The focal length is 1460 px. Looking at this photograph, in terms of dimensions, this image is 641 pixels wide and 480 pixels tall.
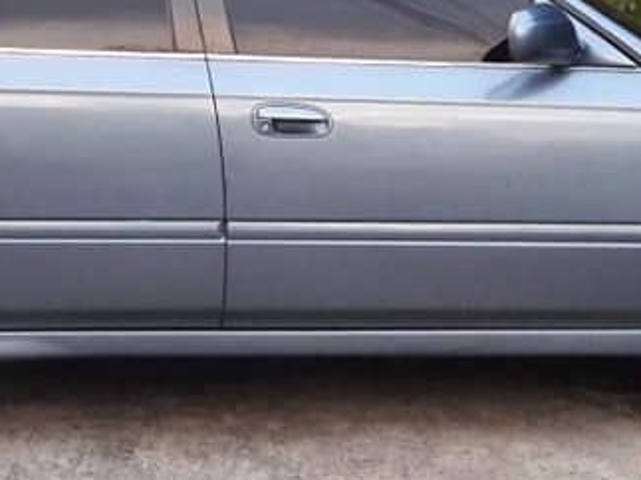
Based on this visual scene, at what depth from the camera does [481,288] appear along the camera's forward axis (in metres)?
4.25

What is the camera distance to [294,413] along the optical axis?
4798mm

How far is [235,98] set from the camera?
4.12 m

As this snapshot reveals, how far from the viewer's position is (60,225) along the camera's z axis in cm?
413

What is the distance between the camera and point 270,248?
13.7ft

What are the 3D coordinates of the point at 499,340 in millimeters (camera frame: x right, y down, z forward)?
(523, 292, 4342)

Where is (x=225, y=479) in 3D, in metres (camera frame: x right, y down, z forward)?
(-0.28, 0.69, 4.26)

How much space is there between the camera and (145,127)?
4.10 metres

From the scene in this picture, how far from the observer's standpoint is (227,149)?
13.5ft

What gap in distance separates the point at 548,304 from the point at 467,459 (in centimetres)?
54

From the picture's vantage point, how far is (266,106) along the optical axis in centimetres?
412

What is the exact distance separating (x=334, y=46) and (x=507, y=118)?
21.3 inches

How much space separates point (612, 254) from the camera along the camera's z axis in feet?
14.0

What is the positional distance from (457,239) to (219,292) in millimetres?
700

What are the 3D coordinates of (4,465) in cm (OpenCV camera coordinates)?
(-93, 67, 435)

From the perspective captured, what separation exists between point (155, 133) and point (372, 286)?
29.8 inches

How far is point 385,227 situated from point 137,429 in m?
1.09

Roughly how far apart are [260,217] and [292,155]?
0.65 ft
